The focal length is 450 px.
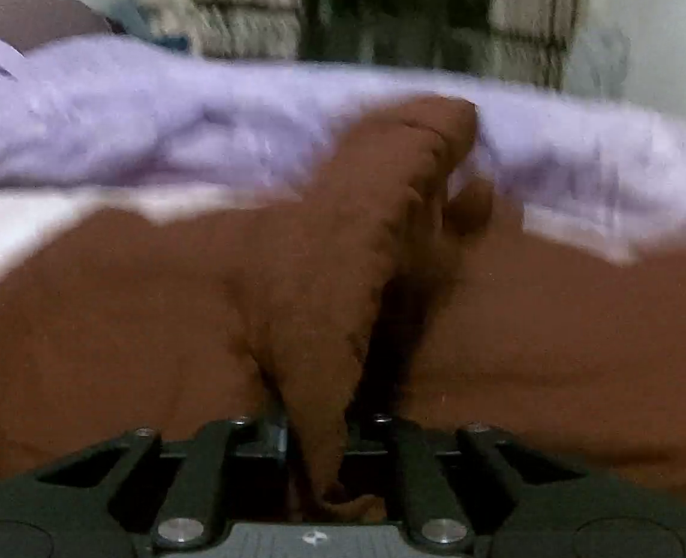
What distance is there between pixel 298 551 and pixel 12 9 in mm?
1914

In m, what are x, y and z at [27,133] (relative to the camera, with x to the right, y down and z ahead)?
(-0.414, -0.199, 0.463)

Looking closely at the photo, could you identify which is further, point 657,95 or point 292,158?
point 657,95

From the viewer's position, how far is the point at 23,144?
1.476 feet

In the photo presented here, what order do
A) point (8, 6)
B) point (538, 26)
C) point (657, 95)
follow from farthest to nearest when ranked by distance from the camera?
point (538, 26), point (657, 95), point (8, 6)

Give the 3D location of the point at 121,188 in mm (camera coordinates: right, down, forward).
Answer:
(-246, -103, 450)

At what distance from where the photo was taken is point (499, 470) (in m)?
0.072

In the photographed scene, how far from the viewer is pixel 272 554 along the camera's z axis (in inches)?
2.00

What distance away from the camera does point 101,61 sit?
1130mm

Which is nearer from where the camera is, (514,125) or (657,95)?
(514,125)

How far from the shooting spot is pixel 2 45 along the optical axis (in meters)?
0.725

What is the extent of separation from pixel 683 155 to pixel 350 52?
276.1 centimetres

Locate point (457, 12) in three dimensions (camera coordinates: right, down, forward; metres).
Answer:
(0.813, -1.849, 2.648)

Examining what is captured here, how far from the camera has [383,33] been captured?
2.811m

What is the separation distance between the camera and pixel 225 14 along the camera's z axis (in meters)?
1.978

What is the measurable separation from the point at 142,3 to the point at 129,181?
2.221 metres

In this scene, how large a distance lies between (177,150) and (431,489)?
481 millimetres

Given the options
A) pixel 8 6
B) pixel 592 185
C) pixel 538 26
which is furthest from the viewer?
pixel 538 26

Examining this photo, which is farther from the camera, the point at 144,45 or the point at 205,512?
the point at 144,45

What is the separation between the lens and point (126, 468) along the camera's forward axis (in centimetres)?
6.8

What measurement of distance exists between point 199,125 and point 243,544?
509mm

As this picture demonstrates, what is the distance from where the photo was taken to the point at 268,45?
2101mm

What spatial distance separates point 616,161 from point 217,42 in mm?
2100
